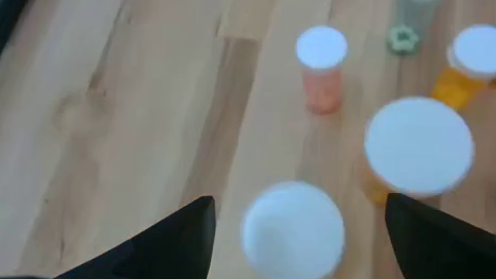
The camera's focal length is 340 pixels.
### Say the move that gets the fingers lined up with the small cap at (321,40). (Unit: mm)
18 mm right / 48 mm up

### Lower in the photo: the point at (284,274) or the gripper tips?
The point at (284,274)

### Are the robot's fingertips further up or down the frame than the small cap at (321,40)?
Down

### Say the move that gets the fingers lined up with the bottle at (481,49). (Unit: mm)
93 mm right / 45 mm up

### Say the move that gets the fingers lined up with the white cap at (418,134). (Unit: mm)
57 mm right / 10 mm up

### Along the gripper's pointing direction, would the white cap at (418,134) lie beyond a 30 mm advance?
Yes

